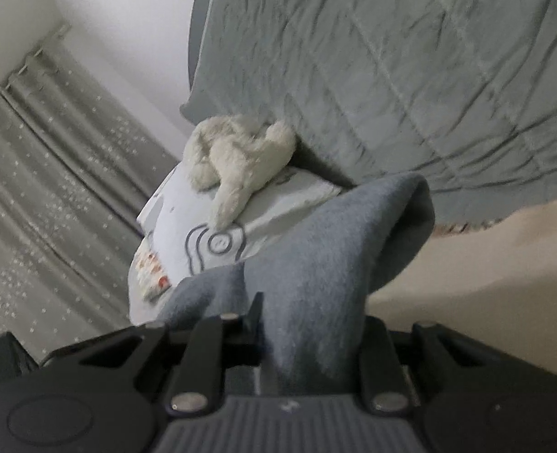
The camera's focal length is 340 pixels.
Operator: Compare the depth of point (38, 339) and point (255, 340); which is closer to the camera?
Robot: Point (255, 340).
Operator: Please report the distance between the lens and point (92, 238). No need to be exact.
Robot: About 230 centimeters.
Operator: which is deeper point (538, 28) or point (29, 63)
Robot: Point (29, 63).
